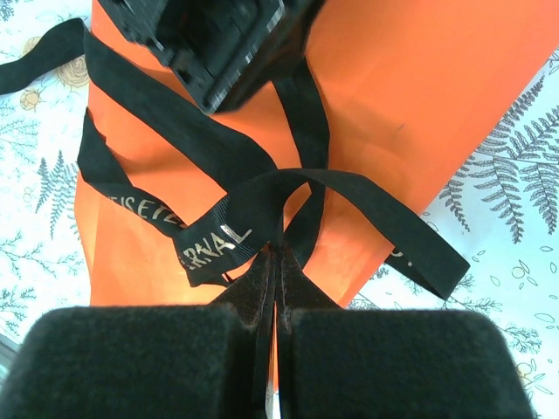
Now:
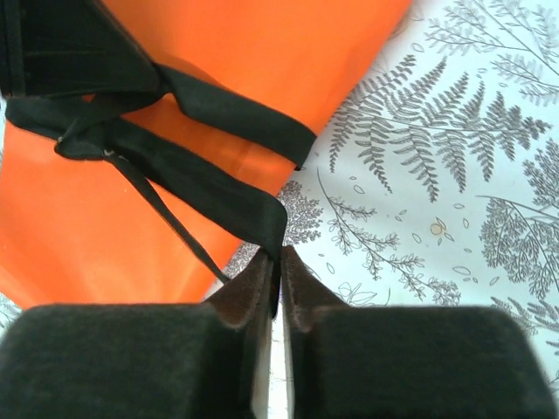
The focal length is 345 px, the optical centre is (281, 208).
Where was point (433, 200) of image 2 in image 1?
[517, 241]
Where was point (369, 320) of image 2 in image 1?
on the gripper
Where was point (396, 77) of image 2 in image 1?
hidden
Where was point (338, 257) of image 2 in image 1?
[407, 297]
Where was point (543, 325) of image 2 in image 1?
out of view
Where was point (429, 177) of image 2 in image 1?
[513, 216]
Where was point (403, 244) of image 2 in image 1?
[479, 287]
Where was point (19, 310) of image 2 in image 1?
hidden
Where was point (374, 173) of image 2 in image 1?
[450, 209]
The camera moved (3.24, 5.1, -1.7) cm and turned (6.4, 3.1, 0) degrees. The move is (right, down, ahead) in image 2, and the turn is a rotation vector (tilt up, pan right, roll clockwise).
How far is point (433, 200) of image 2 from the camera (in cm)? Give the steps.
In image 1: (517, 241)
Lens distortion: small
Without the rotation = (517, 241) rotated by (-6.4, -3.1, 0) degrees = (494, 279)
Disparity in y = 279 - 200 = 79 px
Pixels from centre = 279 - 208 = 71 px
Depth = (focal length * move down - pixels from centre * move ahead) / disparity = (345 * 5.1 - 71 * (-1.7)) / 79 = (1759.5 - (-120.7)) / 79 = 1880.2 / 79 = 23.8 cm
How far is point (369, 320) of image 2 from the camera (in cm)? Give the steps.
In image 1: it moves with the camera, so can't triangulate
Estimated depth: about 3.4 cm
